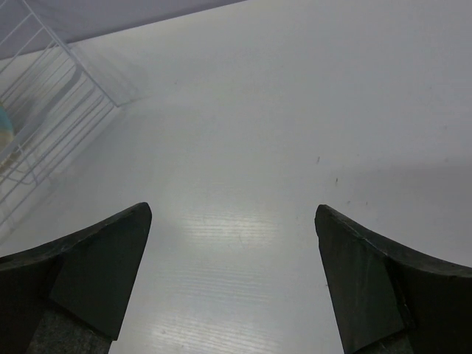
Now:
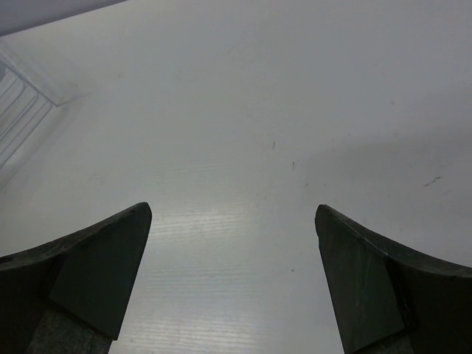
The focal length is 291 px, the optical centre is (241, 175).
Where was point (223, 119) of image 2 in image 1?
[270, 131]
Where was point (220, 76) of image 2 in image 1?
[271, 89]
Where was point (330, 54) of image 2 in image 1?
[383, 74]
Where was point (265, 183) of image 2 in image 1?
[306, 196]
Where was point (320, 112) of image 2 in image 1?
[368, 131]
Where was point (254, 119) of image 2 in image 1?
[300, 132]
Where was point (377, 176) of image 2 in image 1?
[423, 201]
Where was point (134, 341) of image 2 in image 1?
[166, 332]
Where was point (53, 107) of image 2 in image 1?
[114, 107]
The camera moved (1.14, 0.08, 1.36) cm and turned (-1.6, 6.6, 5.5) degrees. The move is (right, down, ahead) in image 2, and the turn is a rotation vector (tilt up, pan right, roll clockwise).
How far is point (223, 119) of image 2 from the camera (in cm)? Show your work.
In image 1: (270, 131)
Lens distortion: small
Corrected for the turn = (270, 131) rotated by (1.6, -6.6, -5.5) degrees = (232, 122)
Parallax in x = 232 − 223 = 9 px, too small to triangulate
Depth by eye ≈ 38.9 cm
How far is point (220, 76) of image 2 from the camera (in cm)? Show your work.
In image 1: (271, 89)
Lens distortion: small
Corrected for the turn = (271, 89) rotated by (1.6, -6.6, -5.5) degrees = (229, 80)
Parallax in x = 229 − 220 = 9 px, too small to triangulate
Depth by eye ≈ 40.6 cm
